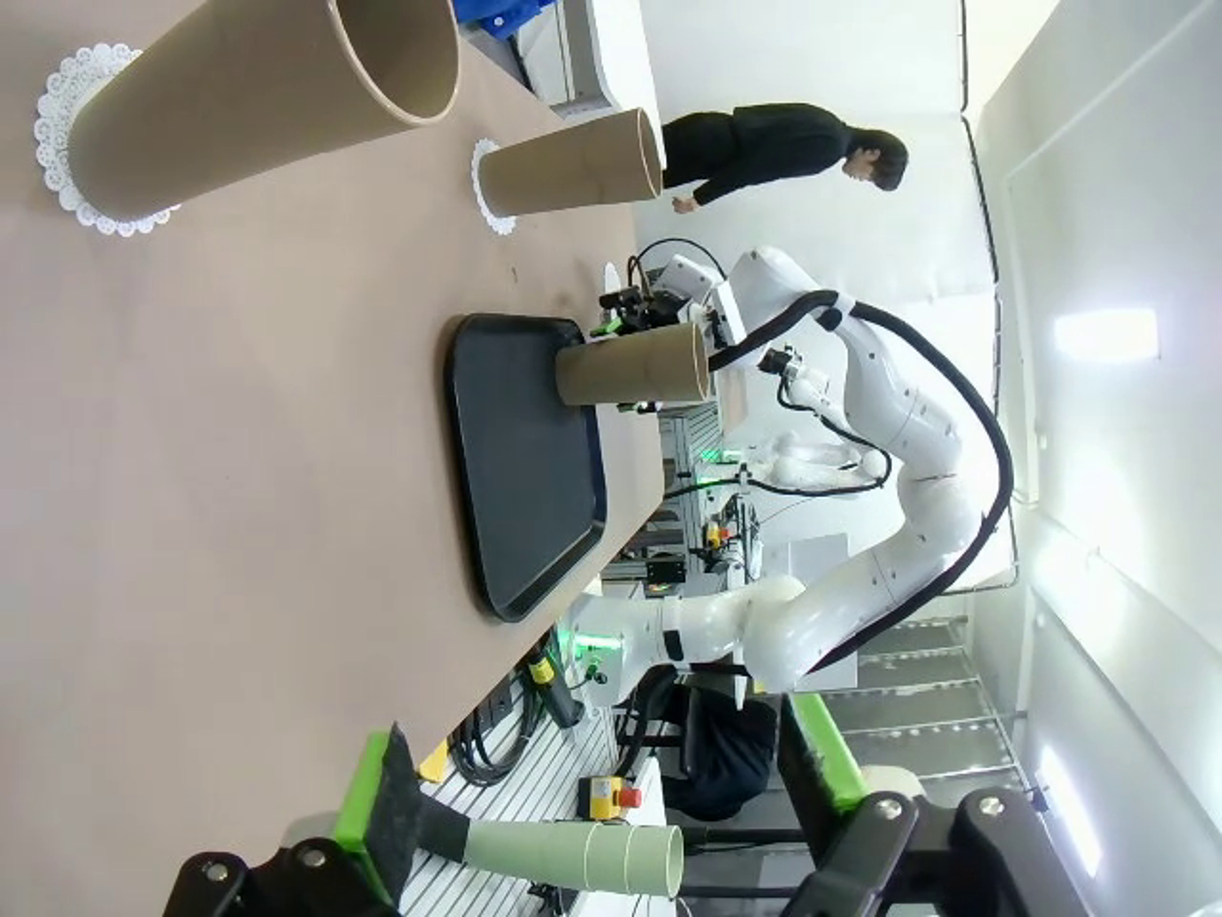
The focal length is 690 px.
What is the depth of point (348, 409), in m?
0.402
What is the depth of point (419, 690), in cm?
44.7
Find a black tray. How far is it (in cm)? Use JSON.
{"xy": [527, 449], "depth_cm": 66.0}
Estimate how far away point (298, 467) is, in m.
0.355
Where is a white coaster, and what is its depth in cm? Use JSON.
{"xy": [90, 67], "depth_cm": 20.5}
